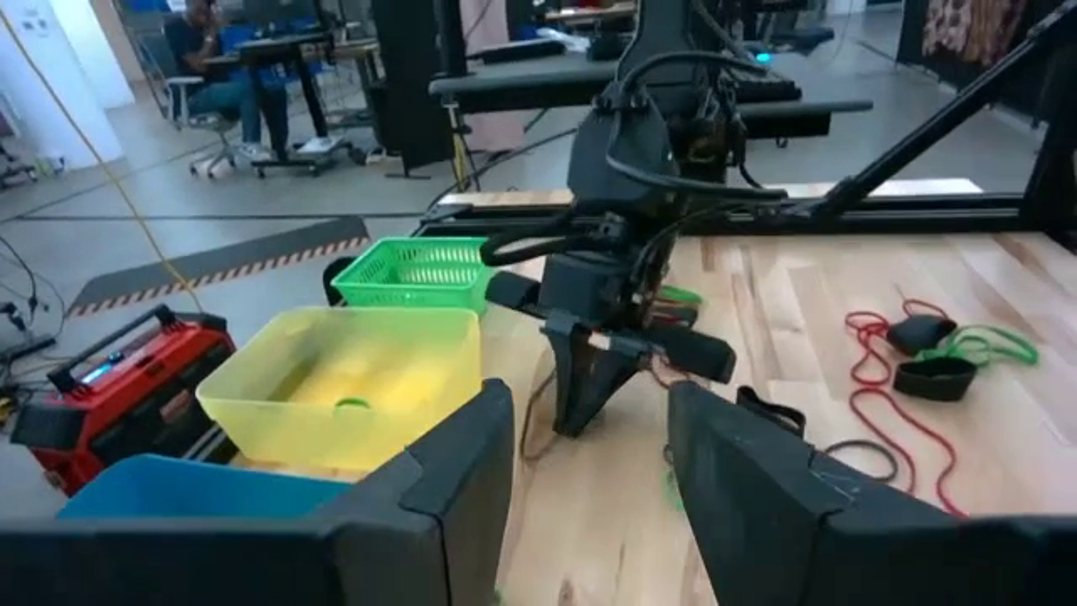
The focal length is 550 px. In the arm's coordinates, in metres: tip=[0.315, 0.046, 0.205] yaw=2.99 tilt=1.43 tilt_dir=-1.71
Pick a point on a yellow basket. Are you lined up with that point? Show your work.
Yellow basket: pixel (345, 377)
Where the gripper would land if lowered straight down: below the image
Error right in the image ≈ -0.210 m
Error up in the image ≈ 0.315 m
Image right, in the arm's axes = (cos(yaw), sin(yaw)) = (cos(2.99), sin(2.99)) = (-0.989, 0.151)
Image up, in the arm's axes = (-sin(yaw), cos(yaw)) = (-0.151, -0.989)
Move = error right · image right + error up · image up = -0.210 · (-0.989, 0.151) + 0.315 · (-0.151, -0.989) = (0.160, -0.343) m
Target = tip + move = (0.315, 0.046) + (0.160, -0.343) = (0.475, -0.297) m
Distance to move = √(0.160² + (-0.343)²) = 0.378 m
Lined up (within 0.02 m)? 0.378 ≥ 0.02, so no
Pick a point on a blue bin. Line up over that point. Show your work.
Blue bin: pixel (152, 487)
Where the gripper would land if lowered straight down: below the image
Error right in the image ≈ -0.271 m
Error up in the image ≈ 0.154 m
Image right, in the arm's axes = (cos(yaw), sin(yaw)) = (cos(2.99), sin(2.99)) = (-0.989, 0.151)
Image up, in the arm's axes = (-sin(yaw), cos(yaw)) = (-0.151, -0.989)
Move = error right · image right + error up · image up = -0.271 · (-0.989, 0.151) + 0.154 · (-0.151, -0.989) = (0.245, -0.193) m
Target = tip + move = (0.315, 0.046) + (0.245, -0.193) = (0.560, -0.147) m
Distance to move = √(0.245² + (-0.193)²) = 0.312 m
Lined up before the move (within 0.02 m)? 0.312 ≥ 0.02, so no
